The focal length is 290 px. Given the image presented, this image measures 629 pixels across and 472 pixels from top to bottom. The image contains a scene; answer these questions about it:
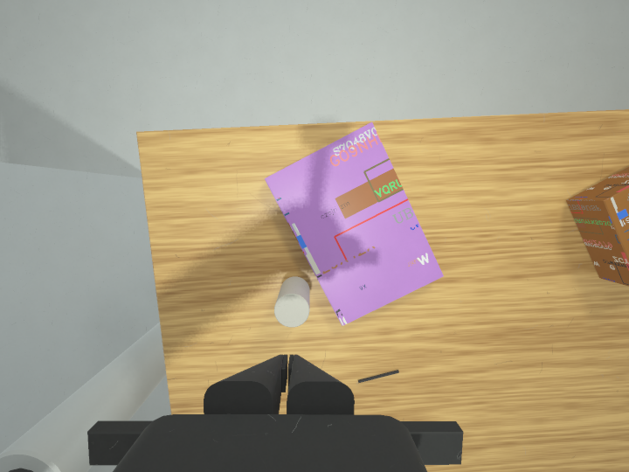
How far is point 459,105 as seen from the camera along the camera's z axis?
0.976m

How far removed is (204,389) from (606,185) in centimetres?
48.1

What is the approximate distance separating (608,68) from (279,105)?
1.109 metres

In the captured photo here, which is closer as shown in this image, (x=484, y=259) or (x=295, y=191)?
(x=295, y=191)

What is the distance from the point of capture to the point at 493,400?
13.38 inches

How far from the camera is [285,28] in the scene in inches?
36.88

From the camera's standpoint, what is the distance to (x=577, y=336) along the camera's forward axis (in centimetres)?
33.1

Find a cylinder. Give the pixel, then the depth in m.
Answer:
(293,302), 0.261 m

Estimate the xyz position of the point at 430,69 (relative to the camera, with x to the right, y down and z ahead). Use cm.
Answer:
(38.4, -55.3, 95.9)

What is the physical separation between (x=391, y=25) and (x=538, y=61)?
50.5 cm

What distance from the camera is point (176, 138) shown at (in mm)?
296

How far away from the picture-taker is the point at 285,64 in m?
0.951

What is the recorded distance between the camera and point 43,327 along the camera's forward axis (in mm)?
562

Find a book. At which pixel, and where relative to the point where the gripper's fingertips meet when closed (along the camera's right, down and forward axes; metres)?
[355, 225], offset (0.055, -0.080, 0.141)

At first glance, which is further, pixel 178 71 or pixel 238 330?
pixel 178 71

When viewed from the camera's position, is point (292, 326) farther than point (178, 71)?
No

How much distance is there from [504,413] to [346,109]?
90.2 cm

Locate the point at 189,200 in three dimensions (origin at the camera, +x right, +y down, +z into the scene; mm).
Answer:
(-132, -37, 305)

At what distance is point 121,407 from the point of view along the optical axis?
42.9 cm
